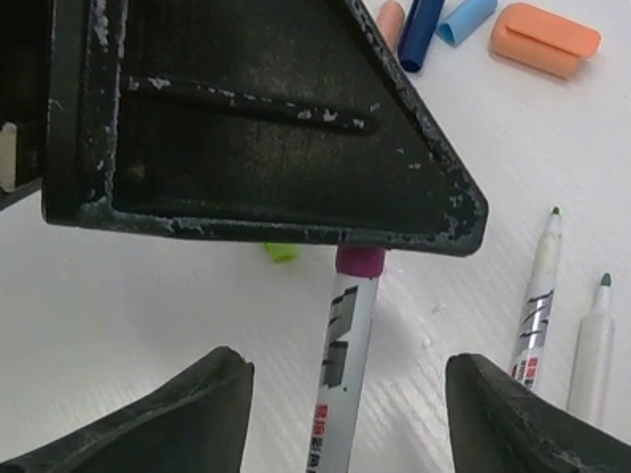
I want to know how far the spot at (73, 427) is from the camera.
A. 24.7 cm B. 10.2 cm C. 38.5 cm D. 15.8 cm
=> A. 24.7 cm
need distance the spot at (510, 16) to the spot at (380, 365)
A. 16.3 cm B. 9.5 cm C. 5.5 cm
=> A. 16.3 cm
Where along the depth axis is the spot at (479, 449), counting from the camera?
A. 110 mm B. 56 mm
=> A. 110 mm
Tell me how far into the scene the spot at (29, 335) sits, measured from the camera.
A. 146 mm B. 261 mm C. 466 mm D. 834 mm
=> B. 261 mm
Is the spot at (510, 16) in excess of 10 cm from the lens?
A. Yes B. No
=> A. Yes
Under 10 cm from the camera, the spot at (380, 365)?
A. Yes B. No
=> B. No
